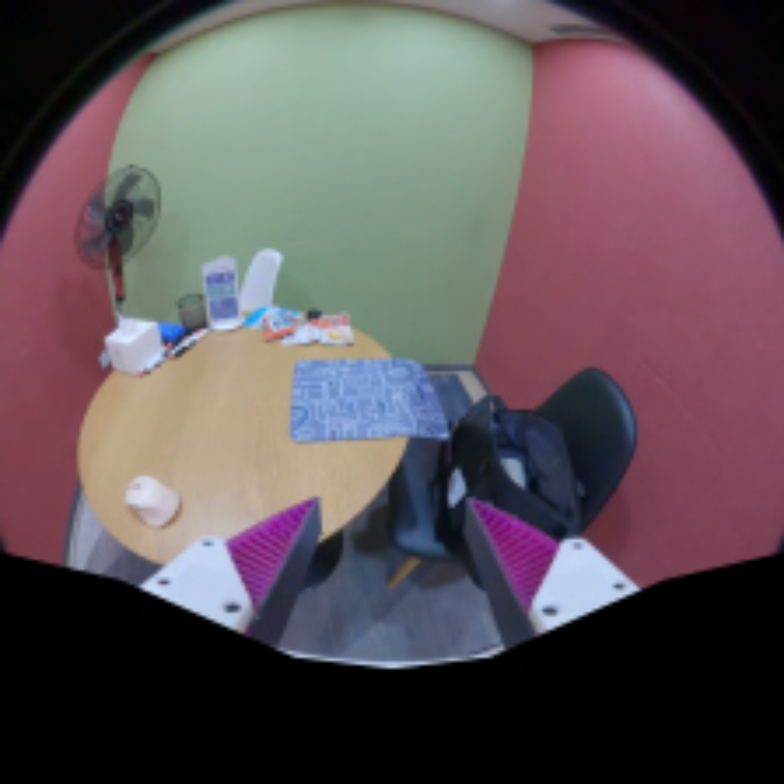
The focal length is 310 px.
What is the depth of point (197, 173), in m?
0.95
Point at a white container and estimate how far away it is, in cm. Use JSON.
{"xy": [222, 288], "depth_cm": 70.4}
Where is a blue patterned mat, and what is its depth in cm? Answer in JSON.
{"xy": [372, 400], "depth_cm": 60.5}
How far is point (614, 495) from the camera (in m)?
0.93
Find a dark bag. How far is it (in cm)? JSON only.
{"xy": [533, 456], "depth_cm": 72.9}
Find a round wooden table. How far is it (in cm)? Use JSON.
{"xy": [229, 439], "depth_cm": 47.6}
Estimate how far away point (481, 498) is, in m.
0.55
